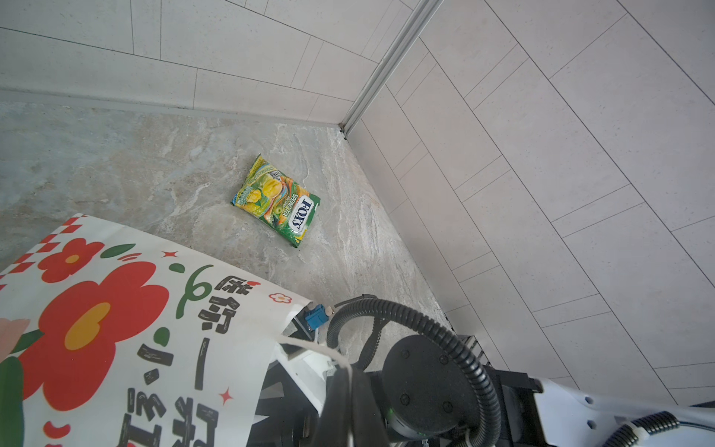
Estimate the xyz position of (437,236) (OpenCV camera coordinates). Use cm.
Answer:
(25.9, 0.2, 70.9)

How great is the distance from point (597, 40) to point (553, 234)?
331mm

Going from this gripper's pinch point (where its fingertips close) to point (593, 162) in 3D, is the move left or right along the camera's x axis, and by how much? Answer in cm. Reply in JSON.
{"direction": "right", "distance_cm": 46.8}

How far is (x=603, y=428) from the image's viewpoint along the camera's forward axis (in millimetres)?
187

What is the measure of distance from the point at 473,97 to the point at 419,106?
134mm

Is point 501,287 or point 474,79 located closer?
point 474,79

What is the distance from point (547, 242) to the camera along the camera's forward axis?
21.43 inches

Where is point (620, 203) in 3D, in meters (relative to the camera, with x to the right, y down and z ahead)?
(0.506, -0.057, 0.459)

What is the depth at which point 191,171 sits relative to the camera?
0.45 metres

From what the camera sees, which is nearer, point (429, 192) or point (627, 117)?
point (627, 117)

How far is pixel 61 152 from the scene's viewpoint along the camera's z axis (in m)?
0.35

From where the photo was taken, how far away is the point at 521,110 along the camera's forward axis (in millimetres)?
524

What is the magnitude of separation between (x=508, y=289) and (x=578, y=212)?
0.21 m

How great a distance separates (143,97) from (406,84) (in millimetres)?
598

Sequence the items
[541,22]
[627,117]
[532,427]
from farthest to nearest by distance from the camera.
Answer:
1. [541,22]
2. [627,117]
3. [532,427]

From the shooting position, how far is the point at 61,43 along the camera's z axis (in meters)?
0.36

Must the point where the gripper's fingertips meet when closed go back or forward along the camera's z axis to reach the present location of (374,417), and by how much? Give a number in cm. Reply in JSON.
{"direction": "back", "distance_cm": 2.5}

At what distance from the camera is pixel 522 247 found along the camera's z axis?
0.58 meters

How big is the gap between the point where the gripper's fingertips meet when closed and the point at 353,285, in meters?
0.46

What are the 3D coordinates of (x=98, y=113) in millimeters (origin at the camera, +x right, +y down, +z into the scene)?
(-407, -190, 406)

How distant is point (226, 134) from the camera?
53.2cm

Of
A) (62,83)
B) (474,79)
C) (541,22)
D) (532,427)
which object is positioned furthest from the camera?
(474,79)

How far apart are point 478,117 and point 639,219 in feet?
1.13

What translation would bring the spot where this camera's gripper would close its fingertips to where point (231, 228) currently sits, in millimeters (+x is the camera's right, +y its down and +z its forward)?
(-207, -63, 353)

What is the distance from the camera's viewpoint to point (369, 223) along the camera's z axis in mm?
664

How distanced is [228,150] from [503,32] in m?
0.61
